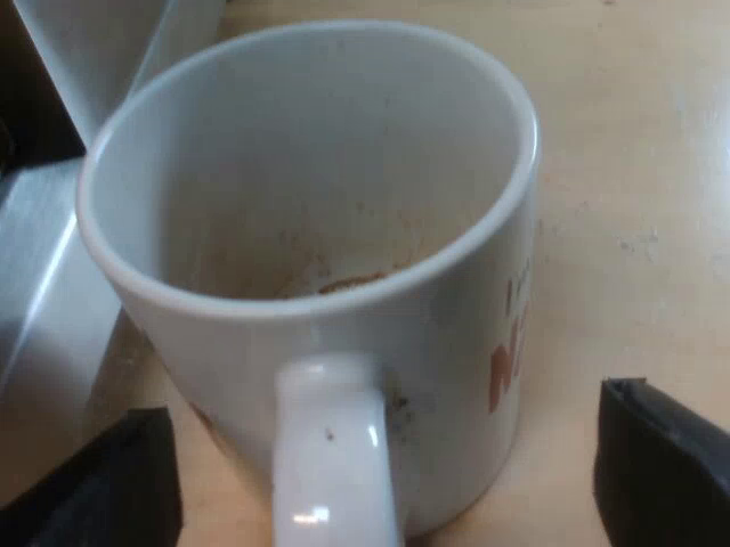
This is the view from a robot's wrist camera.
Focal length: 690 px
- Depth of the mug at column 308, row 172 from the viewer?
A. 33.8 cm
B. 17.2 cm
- B. 17.2 cm
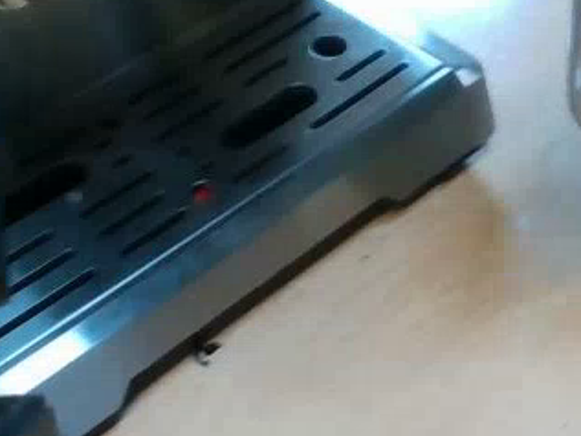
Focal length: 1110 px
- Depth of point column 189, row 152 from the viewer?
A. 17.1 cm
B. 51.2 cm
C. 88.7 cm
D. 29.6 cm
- B. 51.2 cm
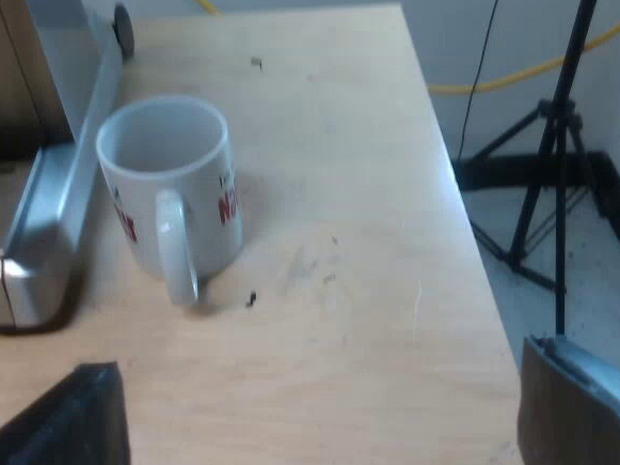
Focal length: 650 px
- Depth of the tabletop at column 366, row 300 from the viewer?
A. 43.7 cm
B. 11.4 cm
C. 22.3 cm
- A. 43.7 cm
